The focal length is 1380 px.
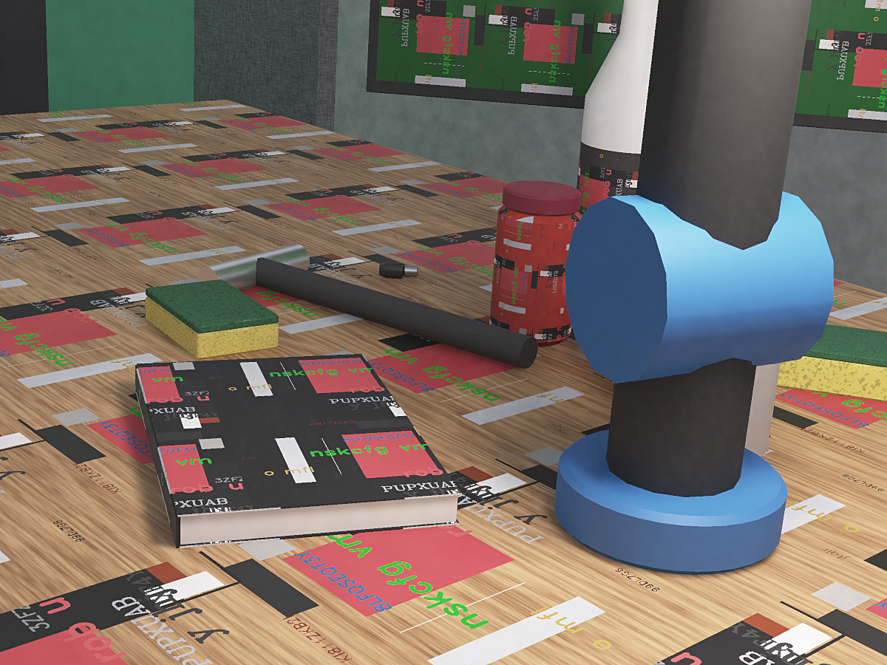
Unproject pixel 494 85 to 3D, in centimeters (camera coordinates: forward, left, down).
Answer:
(128.7, -4.8, -23.1)

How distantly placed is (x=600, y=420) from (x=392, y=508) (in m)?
0.23

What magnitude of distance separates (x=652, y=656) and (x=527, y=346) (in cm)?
39.2

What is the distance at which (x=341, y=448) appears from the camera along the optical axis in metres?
0.82

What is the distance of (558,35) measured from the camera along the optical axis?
49.86 inches

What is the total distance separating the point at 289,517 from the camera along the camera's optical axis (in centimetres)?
75.1

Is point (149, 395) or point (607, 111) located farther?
point (607, 111)

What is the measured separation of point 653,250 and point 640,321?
39 mm

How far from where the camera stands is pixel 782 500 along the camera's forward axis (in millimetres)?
764

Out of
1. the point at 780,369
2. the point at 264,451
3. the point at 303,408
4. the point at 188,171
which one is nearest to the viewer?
the point at 264,451

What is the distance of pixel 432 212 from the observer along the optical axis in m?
1.48

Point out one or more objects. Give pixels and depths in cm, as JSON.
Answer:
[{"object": "book", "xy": [286, 451], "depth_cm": 81.6}, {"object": "sponge", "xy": [211, 318], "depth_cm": 101.6}]

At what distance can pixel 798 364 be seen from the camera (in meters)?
1.02

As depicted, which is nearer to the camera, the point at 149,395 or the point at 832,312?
the point at 149,395

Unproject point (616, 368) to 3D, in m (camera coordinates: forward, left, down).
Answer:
(0.734, -0.092, 0.019)

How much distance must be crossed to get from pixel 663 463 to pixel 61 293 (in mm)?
591

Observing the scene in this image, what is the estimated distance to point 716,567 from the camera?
2.425 feet

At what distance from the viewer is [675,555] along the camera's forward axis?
0.73 metres
